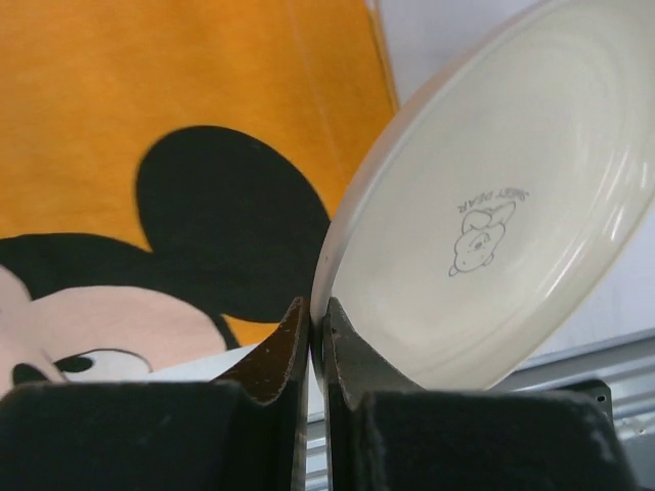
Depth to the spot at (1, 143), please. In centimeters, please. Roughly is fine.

About 27 centimeters from the camera.

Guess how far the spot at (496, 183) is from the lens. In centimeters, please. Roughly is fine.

It's roughly 17 centimeters from the lens.

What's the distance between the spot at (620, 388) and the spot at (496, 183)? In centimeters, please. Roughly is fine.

That's roughly 32 centimeters.

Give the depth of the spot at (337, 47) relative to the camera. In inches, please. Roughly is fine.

The camera is 10 inches from the spot at (337, 47).

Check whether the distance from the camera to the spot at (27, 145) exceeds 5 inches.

yep

